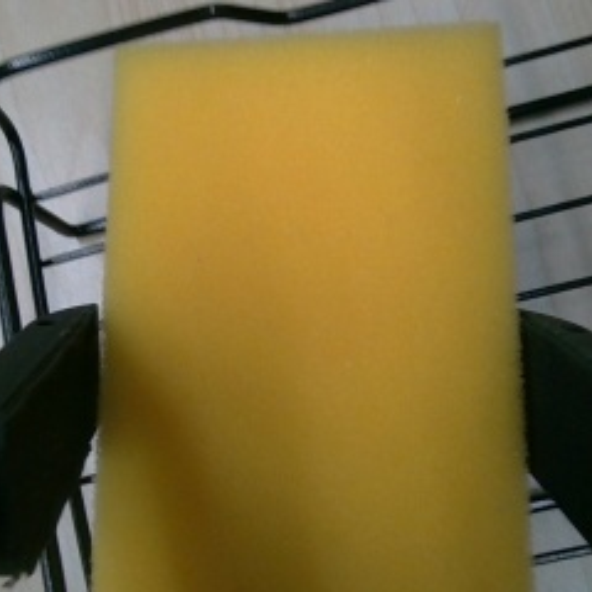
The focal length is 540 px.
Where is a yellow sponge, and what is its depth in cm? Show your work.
Pixel: (314, 472)
Edges: (107, 308), (511, 308)
Size in the image = 511 - 107 = 404 px
Actual size: about 5.9 cm
Depth = focal length * actual size / size in the image = 540 * 5.9 / 404 = 7.9 cm
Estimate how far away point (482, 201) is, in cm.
7.5
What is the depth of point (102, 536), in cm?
7.9
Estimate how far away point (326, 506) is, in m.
0.071
